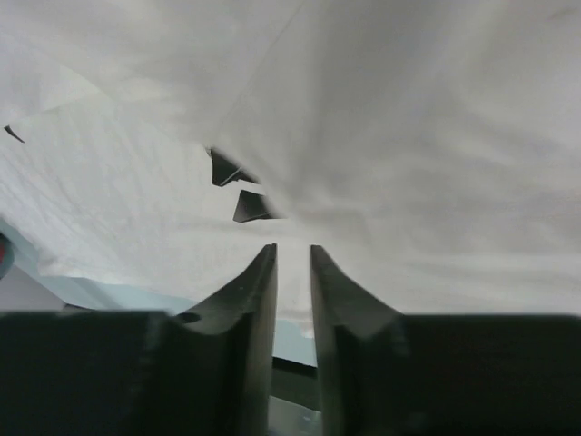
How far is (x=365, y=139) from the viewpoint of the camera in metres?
0.15

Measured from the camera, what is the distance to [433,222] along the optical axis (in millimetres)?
176

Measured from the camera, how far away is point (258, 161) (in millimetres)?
192

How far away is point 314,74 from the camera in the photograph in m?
0.14

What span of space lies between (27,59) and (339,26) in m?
0.19

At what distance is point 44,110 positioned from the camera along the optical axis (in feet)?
0.78

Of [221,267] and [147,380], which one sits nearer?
[147,380]

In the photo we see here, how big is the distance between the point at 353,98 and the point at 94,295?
22.37 inches

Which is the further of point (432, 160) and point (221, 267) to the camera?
point (221, 267)

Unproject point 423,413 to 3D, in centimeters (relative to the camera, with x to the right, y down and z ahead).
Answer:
(1.1, 1.6, 2.9)

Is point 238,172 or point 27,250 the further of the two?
point 27,250

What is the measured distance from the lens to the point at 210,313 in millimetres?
78

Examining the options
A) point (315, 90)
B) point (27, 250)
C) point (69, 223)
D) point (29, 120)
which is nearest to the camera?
point (315, 90)

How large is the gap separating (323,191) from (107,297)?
1.582 ft

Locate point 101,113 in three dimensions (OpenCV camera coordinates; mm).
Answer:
(-119, -66, 216)

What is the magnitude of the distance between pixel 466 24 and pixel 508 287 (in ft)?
0.46

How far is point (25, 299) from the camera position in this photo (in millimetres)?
694

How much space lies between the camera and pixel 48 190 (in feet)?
1.10

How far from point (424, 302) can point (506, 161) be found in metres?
0.12

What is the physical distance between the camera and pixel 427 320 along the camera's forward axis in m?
0.03

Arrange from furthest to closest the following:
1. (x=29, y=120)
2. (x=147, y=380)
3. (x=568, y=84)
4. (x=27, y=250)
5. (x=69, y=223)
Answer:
(x=27, y=250) → (x=69, y=223) → (x=29, y=120) → (x=568, y=84) → (x=147, y=380)

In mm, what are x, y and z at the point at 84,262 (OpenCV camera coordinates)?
(-269, 54, 451)

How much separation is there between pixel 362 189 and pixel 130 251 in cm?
28.2
